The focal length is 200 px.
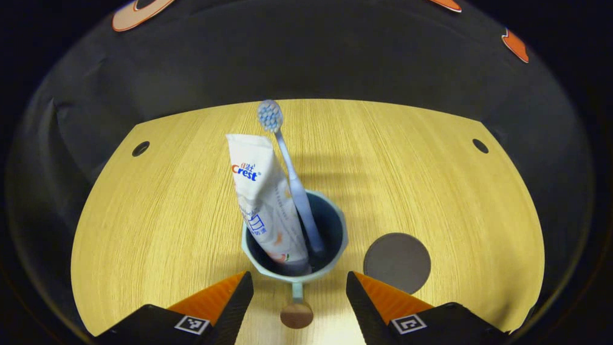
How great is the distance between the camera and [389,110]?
0.434m

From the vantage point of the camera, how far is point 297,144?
353 mm

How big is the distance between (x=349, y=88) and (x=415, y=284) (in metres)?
0.446

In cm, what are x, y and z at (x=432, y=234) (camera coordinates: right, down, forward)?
(18.8, 9.8, 22.9)

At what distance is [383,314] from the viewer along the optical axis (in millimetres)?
74

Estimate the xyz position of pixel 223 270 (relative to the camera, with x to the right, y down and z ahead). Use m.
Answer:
(-0.104, 0.140, 0.200)

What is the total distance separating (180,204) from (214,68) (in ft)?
1.121

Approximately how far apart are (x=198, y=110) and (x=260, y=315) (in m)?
0.555

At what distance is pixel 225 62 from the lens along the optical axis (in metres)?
0.339

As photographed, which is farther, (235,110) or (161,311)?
(235,110)

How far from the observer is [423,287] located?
0.177m

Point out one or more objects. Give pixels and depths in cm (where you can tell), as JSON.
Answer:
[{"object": "round dark coaster", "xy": [397, 263], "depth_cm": 20.0}, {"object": "white toothpaste tube", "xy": [264, 200]}, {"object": "light blue toothbrush", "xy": [289, 175]}, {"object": "pale blue cup", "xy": [336, 224]}, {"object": "wooden desktop", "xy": [161, 212], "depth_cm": 25.3}]

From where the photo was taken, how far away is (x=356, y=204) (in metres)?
0.267

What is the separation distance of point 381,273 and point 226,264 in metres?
0.196

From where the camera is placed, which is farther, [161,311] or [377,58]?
[377,58]

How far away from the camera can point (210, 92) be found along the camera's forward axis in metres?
0.411

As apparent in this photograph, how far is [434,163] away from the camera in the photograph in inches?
12.95

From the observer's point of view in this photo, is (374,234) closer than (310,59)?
Yes
